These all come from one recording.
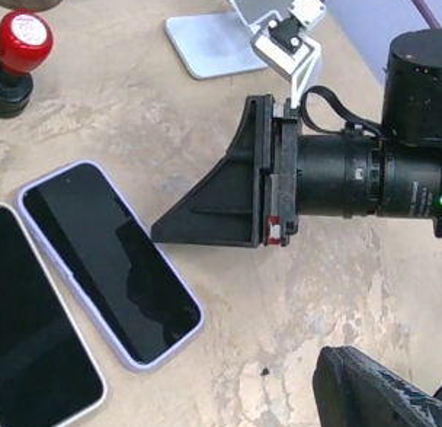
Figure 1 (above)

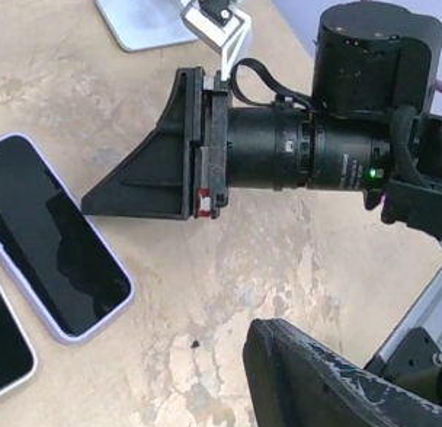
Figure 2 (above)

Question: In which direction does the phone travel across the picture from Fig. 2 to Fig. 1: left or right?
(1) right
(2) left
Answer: 1

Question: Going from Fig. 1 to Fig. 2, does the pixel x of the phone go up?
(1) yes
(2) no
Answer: 2

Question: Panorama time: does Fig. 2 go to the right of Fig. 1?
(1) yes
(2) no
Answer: 1

